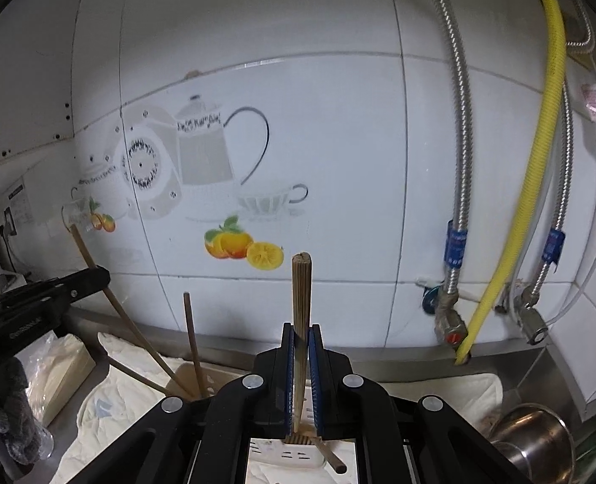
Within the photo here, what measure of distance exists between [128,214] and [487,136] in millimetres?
453

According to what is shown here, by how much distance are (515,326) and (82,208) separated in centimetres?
72.5

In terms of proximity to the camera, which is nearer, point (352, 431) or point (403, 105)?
point (352, 431)

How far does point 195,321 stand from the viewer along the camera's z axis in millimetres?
373

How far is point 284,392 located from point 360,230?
8.65 inches

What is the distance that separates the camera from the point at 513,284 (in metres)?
0.235

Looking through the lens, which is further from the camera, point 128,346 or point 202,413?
point 128,346

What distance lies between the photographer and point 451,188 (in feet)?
0.760

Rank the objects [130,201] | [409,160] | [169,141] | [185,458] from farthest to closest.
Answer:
[130,201] > [169,141] > [409,160] > [185,458]

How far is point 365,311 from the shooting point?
0.313m

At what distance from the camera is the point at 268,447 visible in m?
0.227

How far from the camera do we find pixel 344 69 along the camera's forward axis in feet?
0.672

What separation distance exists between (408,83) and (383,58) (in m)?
0.034

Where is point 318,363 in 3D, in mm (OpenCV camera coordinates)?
(8, 44, 87)

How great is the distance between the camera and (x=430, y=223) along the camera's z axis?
0.827 ft

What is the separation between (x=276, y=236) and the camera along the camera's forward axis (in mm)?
290

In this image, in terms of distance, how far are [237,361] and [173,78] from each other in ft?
1.287

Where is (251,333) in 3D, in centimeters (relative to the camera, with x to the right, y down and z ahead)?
(-6.9, 13.4, 36.3)

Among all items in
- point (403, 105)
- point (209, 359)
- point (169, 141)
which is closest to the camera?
point (403, 105)

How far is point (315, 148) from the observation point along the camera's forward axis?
0.243 m

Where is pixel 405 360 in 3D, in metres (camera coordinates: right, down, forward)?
(0.149, 0.161, 0.309)

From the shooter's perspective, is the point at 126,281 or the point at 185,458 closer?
the point at 185,458

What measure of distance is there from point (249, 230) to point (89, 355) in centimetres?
53.1
